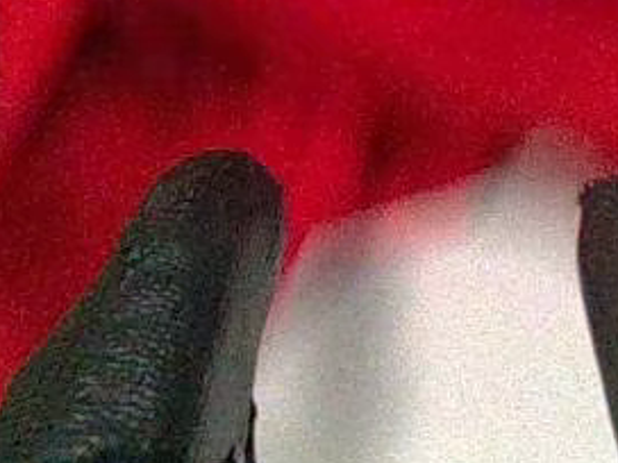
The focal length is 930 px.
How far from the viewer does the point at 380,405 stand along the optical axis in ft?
0.584

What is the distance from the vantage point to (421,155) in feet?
0.569

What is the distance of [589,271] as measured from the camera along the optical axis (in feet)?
0.323

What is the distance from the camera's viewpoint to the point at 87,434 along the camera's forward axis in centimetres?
6.0

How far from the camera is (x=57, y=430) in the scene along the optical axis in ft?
0.200

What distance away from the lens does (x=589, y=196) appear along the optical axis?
97mm

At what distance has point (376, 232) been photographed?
0.177m

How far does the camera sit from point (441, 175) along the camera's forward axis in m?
0.173

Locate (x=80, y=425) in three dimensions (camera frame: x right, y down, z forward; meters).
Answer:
(-0.014, 0.012, 0.061)

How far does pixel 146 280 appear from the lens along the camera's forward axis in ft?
0.231
